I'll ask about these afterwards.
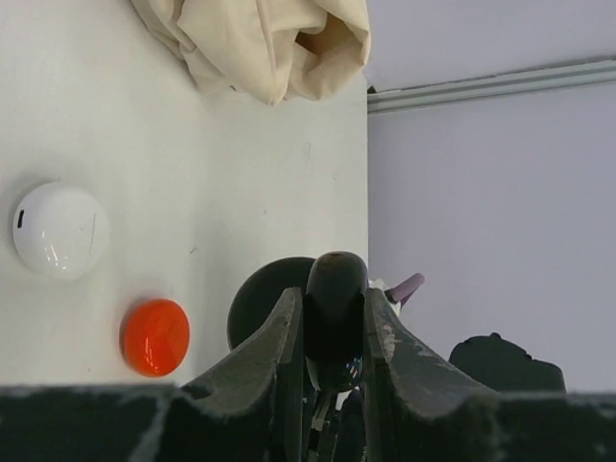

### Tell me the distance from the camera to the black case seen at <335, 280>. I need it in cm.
Close to 14.4 centimeters.

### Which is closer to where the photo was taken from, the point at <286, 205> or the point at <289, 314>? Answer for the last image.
The point at <289, 314> is the nearer one.

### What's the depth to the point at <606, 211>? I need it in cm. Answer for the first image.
It's about 74.3 centimeters away.

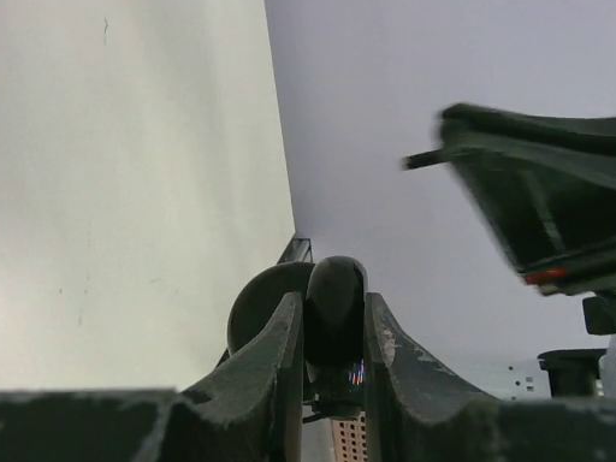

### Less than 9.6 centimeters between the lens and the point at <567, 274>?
Nope

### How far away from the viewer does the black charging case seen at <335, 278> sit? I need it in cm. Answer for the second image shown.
14.4 centimeters from the camera.

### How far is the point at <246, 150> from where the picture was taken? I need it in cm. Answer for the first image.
44.4 centimeters, roughly.

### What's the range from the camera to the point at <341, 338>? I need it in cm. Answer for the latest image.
Roughly 13.5 centimeters.

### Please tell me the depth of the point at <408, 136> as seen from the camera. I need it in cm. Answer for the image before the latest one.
It's about 90.9 centimeters away.

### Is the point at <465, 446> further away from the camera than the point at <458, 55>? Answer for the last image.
Nope

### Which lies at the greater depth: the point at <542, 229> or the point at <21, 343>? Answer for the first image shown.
The point at <542, 229> sits farther back.

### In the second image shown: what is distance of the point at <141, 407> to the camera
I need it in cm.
Approximately 3.4 centimeters.

